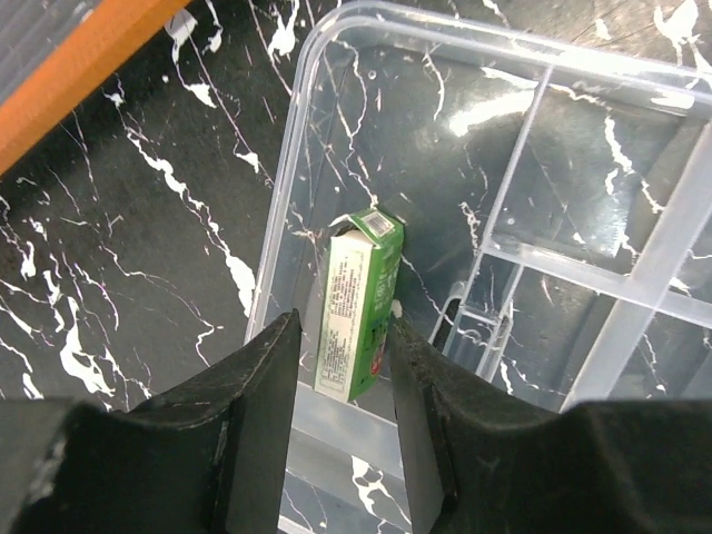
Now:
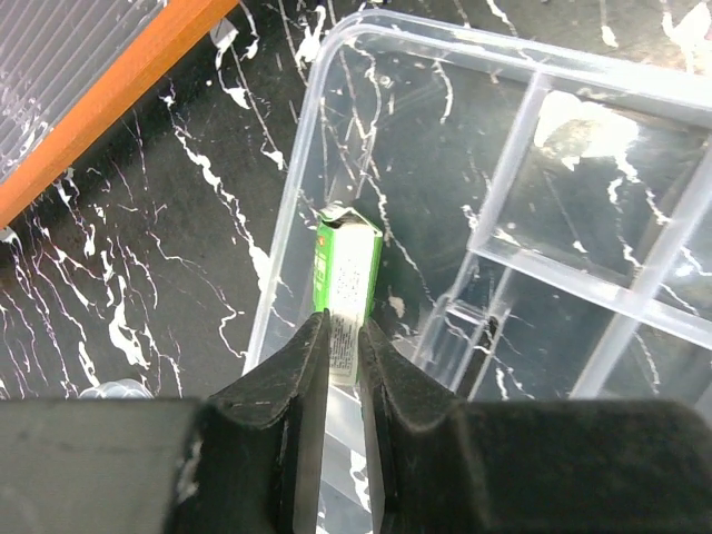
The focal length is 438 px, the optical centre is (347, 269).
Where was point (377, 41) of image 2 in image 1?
[362, 34]
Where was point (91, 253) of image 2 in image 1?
[31, 274]
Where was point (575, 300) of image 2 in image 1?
[578, 290]
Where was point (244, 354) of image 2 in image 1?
hidden
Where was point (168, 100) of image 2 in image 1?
[116, 99]
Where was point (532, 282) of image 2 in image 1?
[537, 276]
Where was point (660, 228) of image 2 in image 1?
[655, 217]
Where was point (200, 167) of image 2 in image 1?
[161, 173]
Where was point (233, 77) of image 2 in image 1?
[194, 72]
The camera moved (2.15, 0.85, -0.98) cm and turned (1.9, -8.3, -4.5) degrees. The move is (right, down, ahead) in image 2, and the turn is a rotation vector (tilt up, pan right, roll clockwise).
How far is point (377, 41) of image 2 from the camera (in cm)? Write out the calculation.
Match in image 1: (362, 34)
Lens distortion: small
With the camera's turn undone = (362, 34) rotated by (-1.9, 8.3, 4.5) degrees = (443, 53)
Shift in x = 443 − 377 = 66 px
Pixels from centre = 443 − 347 = 96 px
Depth = (focal length × move right − pixels from centre × move ahead) ÷ shift = (438 × 2.15 − 96 × (-0.98)) ÷ 66 = (941.7 − (-94.08)) ÷ 66 = 1035.78 ÷ 66 = 15.7 cm
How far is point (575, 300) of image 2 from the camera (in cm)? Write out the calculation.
Match in image 1: (578, 290)
Lens distortion: small
With the camera's turn undone = (578, 290) rotated by (-1.9, 8.3, 4.5) degrees = (664, 330)
Shift in x = 664 − 575 = 89 px
Pixels from centre = 664 − 347 = 317 px
Depth = (focal length × move right − pixels from centre × move ahead) ÷ shift = (438 × 2.15 − 317 × (-0.98)) ÷ 89 = (941.7 − (-310.66)) ÷ 89 = 1252.36 ÷ 89 = 14.1 cm
